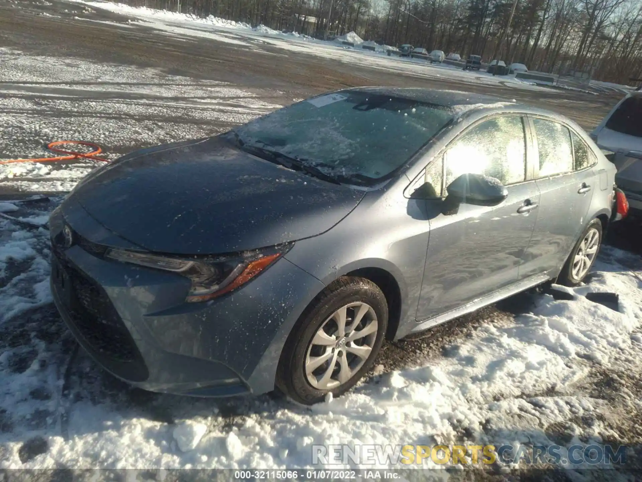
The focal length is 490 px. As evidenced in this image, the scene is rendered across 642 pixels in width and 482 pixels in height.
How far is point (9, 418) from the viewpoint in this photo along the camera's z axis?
235 centimetres

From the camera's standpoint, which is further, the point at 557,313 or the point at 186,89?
the point at 186,89

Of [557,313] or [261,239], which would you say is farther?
[557,313]

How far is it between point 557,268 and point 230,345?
126 inches

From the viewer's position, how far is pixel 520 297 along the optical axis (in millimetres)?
4426

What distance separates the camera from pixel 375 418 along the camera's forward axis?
8.77 ft

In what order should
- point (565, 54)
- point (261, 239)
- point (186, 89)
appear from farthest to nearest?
point (565, 54)
point (186, 89)
point (261, 239)

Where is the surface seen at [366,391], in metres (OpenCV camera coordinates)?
(0.27, 0.89, 2.91)

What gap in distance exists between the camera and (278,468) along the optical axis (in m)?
2.30

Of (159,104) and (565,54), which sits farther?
(565,54)

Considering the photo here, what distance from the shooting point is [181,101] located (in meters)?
10.1

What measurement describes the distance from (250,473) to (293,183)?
1.51m

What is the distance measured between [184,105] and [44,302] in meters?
7.27

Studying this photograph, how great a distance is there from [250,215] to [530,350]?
2.32 m

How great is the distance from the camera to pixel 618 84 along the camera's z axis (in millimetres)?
48906

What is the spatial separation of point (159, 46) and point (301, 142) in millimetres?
17925

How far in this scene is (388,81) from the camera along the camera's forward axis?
20.8 m

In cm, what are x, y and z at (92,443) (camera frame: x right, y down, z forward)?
(-106, 94, 229)

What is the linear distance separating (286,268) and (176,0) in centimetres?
7763

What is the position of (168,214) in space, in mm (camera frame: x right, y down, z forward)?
(-756, -130, 2428)

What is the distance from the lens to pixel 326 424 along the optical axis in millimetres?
2578

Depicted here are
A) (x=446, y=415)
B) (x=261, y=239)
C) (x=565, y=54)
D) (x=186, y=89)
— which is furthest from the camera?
(x=565, y=54)

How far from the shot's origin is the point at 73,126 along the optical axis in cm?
741
